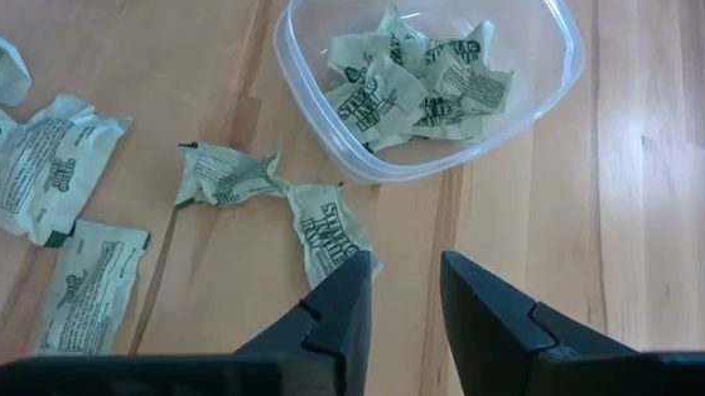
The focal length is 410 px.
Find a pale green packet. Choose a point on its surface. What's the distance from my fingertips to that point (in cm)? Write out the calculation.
Where the fingertips would meet: at (415, 274), depth ≈ 10.9 cm
Pale green packet: at (102, 251), depth ≈ 15.3 cm
Ahead = object depth − fingertip depth = 15.3 − 10.9 = 4.4 cm
Right of the fingertips ≈ -11.3 cm
Down from the fingertips ≈ -0.1 cm
Total distance = √(ahead² + right² + down²) = √(4.4² + (-11.3)² + (-0.1)²) = 12.1 cm
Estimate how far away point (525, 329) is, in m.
0.07
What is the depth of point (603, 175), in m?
0.25
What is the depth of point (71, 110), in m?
0.16
